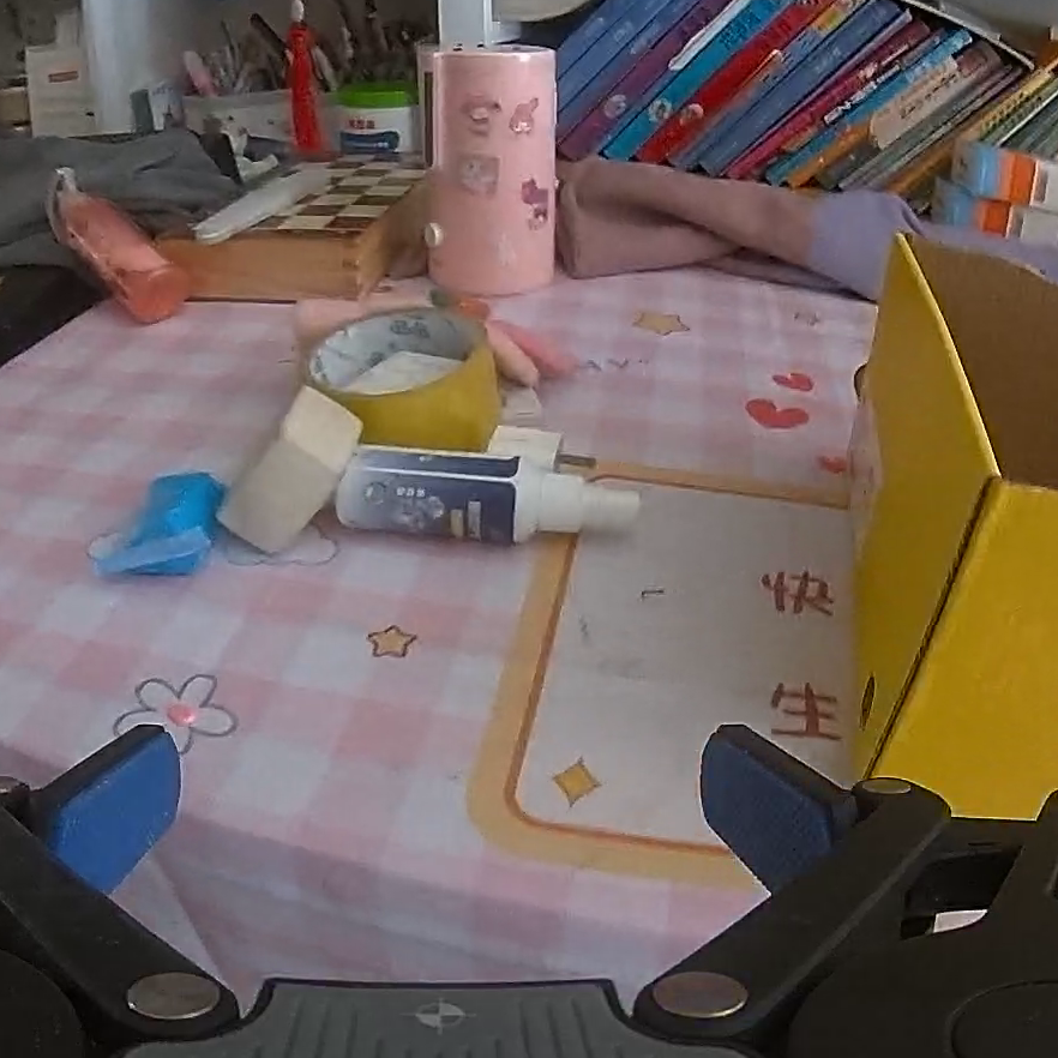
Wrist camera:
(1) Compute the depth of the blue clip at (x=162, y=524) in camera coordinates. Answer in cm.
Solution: 32.5cm
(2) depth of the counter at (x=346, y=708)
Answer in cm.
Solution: 27.7cm
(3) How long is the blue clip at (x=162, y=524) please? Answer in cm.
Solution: 5.2cm
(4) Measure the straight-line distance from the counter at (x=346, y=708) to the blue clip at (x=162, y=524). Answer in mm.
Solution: 105mm
